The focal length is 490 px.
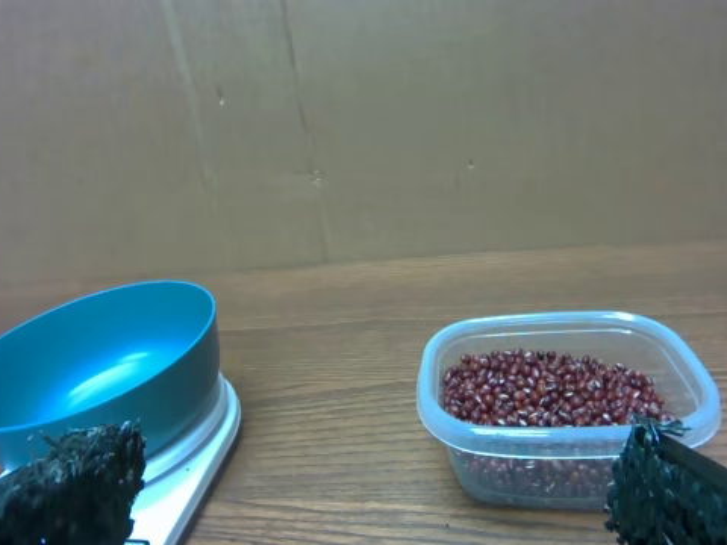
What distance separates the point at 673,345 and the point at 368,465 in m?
0.208

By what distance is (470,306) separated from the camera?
505 mm

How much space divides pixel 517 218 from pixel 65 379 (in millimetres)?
490

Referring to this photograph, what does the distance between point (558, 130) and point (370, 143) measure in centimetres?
21.6

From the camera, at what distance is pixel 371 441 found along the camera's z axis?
13.93 inches

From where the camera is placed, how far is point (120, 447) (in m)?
0.089

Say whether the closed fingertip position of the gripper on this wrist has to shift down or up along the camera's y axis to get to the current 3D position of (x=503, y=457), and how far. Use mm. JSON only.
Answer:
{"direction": "down", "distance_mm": 60}

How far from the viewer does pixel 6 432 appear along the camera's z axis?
26.2 cm

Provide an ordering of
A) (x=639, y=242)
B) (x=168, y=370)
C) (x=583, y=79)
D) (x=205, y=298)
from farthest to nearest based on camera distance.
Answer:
(x=639, y=242) → (x=583, y=79) → (x=205, y=298) → (x=168, y=370)

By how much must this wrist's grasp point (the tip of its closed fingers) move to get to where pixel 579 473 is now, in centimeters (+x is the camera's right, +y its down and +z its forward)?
(10.8, 7.0, 15.4)

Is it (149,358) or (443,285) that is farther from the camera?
(443,285)

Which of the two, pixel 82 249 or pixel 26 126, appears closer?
pixel 26 126

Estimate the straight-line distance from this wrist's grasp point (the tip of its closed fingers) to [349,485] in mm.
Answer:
250

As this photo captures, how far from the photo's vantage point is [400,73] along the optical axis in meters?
0.549

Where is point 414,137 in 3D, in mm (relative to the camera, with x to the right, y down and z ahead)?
(60, -159, 575)

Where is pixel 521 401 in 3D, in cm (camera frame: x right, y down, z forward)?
(9.6, 7.8, 29.2)

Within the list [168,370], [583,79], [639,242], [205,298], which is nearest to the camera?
[168,370]

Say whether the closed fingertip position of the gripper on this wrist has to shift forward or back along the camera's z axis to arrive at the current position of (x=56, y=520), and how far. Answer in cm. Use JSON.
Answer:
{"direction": "back", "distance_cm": 2.2}

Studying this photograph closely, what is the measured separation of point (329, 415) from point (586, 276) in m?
0.322

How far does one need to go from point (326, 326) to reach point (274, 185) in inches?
8.46

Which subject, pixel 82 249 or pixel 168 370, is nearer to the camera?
pixel 168 370

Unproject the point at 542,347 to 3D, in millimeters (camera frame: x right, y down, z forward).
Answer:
(125, 52, 336)

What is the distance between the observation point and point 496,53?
1.719ft

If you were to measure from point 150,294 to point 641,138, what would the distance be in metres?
0.528

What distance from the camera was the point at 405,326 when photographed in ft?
1.599

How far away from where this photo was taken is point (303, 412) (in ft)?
1.293

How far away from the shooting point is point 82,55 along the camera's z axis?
0.597 metres
